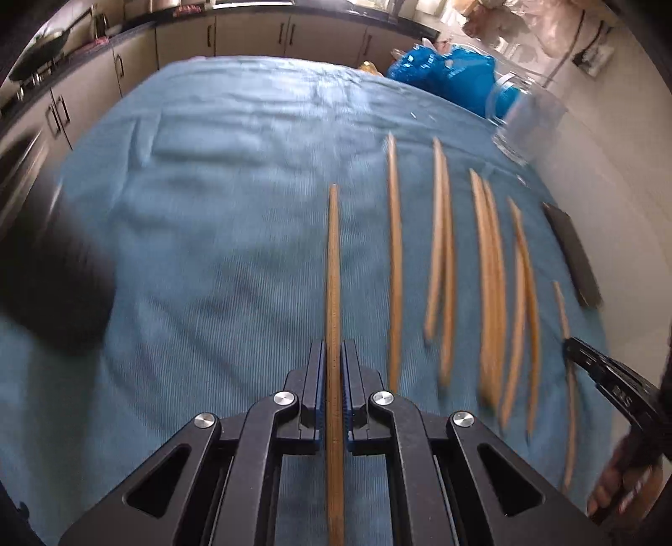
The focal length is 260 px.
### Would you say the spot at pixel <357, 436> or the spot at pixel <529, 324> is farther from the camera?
Looks like the spot at pixel <529, 324>.

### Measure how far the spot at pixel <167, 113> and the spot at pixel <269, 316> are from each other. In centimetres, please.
roughly 26.1 centimetres

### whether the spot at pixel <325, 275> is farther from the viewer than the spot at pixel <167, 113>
No

